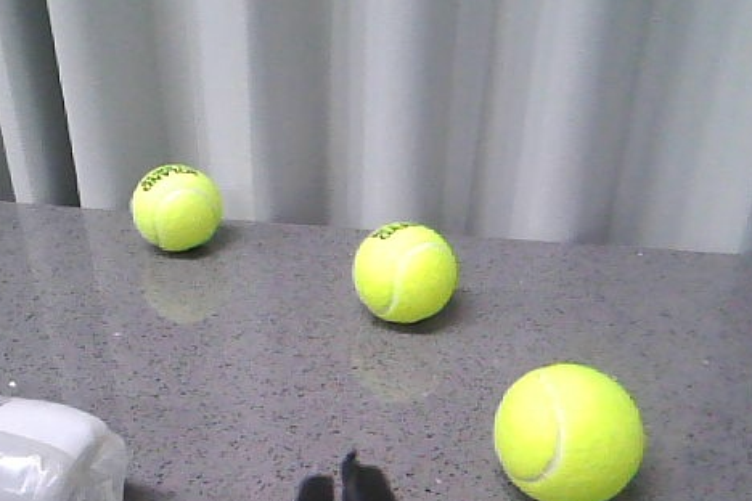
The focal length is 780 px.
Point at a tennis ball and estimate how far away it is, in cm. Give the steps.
Location: (568, 421)
Endpoints: (495, 435), (643, 435)
Span in the image = 643 - 495 = 148 px
Physical span ≈ 6.5 cm
Depth = focal length × physical span / span in the image = 780 × 6.5 / 148 = 34.3 cm
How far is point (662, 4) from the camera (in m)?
0.565
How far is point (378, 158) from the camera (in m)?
0.641
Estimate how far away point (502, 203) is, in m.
0.651
